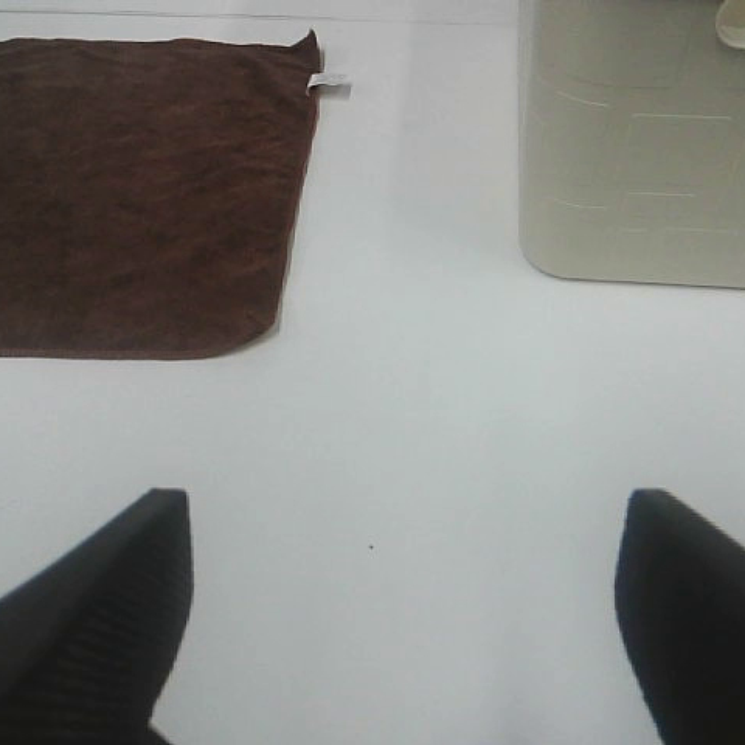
How far to go forward till I'm level with the beige plastic bin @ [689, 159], in millimeters? Format: JSON
Answer: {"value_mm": 250}
how much do we translate the arm in the plane perpendicular to the gripper's axis to target the beige plastic bin
Report lengths in millimeters. Format: JSON Use signs: + is left and down.
Answer: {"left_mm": -132, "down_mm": -26}
